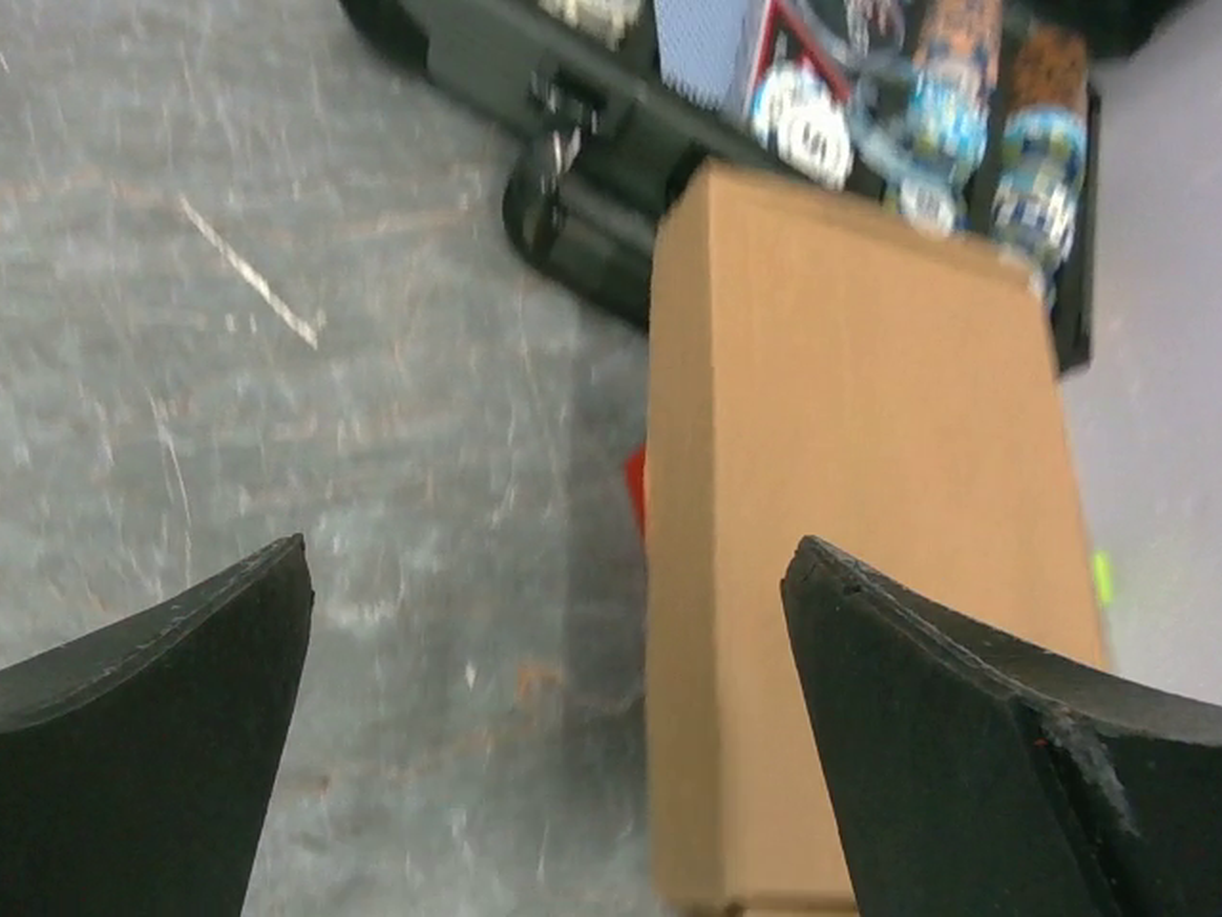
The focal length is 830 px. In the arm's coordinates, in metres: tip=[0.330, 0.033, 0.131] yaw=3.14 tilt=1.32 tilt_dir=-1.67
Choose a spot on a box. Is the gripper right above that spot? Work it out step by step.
Box: pixel (860, 425)
Where the gripper would land: (422, 665)
Offset right in the picture ≈ 0.104 m
Offset up in the picture ≈ 0.057 m
Picture right, in the arm's axes = (cos(yaw), sin(yaw)) = (cos(3.14), sin(3.14)) = (-1.000, 0.002)
Picture up, in the arm's axes = (-sin(yaw), cos(yaw)) = (-0.002, -1.000)
Move = offset right × picture right + offset up × picture up = 0.104 × (-1.000, 0.002) + 0.057 × (-0.002, -1.000) = (-0.104, -0.057) m
Goal = tip + move = (0.330, 0.033) + (-0.104, -0.057) = (0.226, -0.024) m
Length of the move = √((-0.104)² + (-0.057)²) = 0.119 m
Lined up (within 0.02 m)? 0.119 ≥ 0.02, so no
